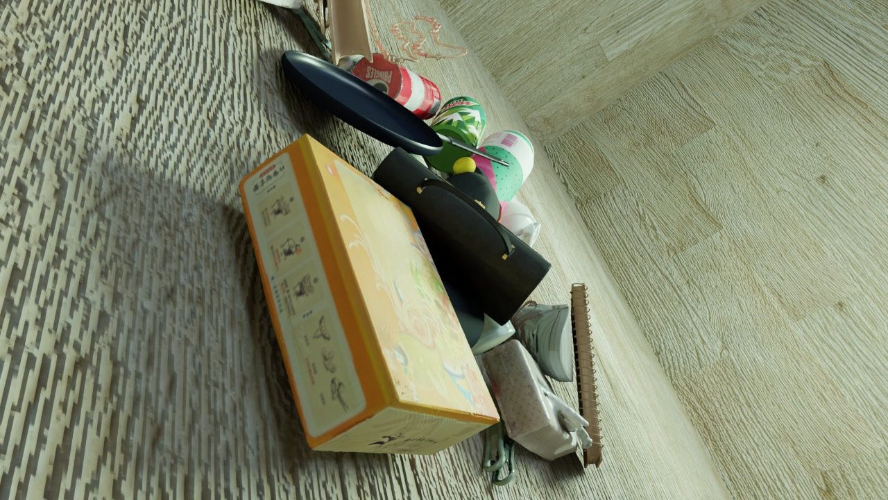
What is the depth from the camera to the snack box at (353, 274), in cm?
44.2
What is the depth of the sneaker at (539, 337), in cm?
81.9
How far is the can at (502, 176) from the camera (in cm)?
95.9
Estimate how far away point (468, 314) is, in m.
0.661
